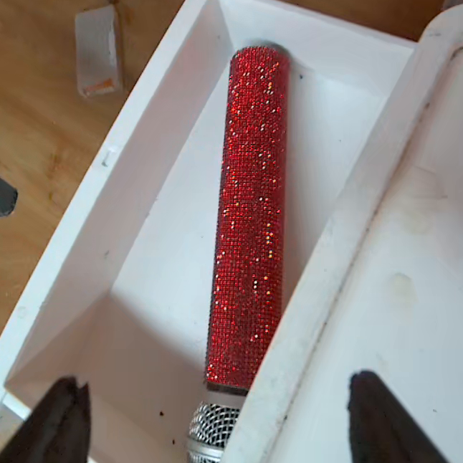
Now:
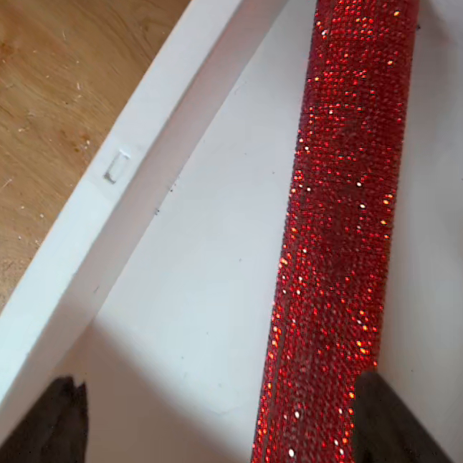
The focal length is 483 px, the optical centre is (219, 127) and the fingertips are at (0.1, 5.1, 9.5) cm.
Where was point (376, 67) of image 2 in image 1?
[263, 93]
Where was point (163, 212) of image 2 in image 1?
[151, 215]
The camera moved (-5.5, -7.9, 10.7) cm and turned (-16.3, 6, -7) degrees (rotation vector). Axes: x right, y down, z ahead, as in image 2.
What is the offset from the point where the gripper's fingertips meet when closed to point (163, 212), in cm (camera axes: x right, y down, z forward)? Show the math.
Same point in image 1: (151, 215)
Lens distortion: small
Without the rotation = (151, 215) rotated by (16.3, -6, 7) degrees = (97, 65)
Disparity in y = 65 − 212 = -147 px
Pixels from centre = 65 − 127 = -62 px
Depth = (focal length × move down − pixels from centre × move ahead) ÷ disparity = (483 × (-7.9) − (-62) × 10.7) ÷ (-147) = (-3815.7 − (-663.4)) ÷ (-147) = -3152.3 ÷ (-147) = 21.4 cm
Right of the camera ≈ -2.5 cm
Down from the camera ≈ 3.5 cm
From the fingertips = (right, down, depth) − fingertips = (-2.5, 3.5, 21.4) − (0.1, 5.1, 9.5) = (-2.6, -1.6, 11.9) cm
Is that point where the fingertips would close? no
